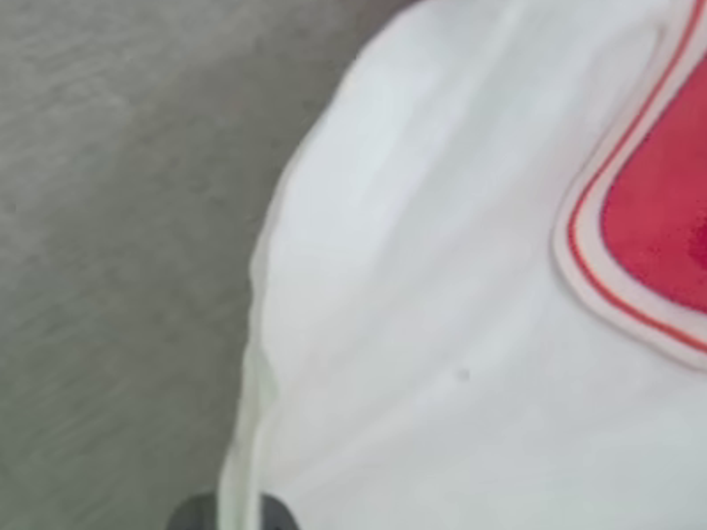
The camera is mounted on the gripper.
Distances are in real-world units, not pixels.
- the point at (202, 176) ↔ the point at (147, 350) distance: 3.7 centimeters
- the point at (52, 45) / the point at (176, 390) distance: 6.8 centimeters
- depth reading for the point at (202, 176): 16.7 centimeters
